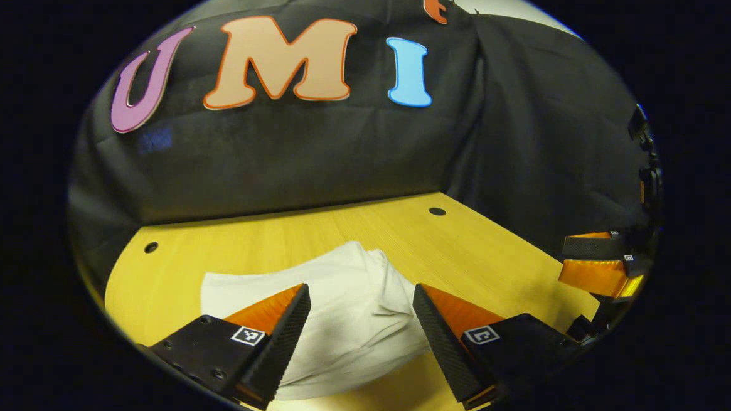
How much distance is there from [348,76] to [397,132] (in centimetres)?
21.2

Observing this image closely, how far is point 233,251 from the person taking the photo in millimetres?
331

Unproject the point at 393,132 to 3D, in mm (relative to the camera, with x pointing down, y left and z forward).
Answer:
(-218, -74, 496)

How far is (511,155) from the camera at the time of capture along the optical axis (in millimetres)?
699

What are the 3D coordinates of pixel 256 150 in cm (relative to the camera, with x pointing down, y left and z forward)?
(-13.2, 23.3, 36.9)

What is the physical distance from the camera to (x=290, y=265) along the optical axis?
323 mm

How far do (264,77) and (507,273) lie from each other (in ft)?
2.217

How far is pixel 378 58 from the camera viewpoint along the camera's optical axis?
37.7 centimetres

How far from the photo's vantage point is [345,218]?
485mm

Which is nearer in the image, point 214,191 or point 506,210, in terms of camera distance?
point 214,191

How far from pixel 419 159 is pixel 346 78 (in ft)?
1.107

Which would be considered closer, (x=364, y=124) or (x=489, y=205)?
(x=364, y=124)

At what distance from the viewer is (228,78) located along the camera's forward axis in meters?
0.246

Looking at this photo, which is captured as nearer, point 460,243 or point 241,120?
point 241,120

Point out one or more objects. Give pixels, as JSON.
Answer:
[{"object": "white trousers", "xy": [345, 312]}]

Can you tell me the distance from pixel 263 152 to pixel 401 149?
0.359m

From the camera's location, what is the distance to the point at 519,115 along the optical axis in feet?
2.040

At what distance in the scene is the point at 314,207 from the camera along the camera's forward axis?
0.520 metres
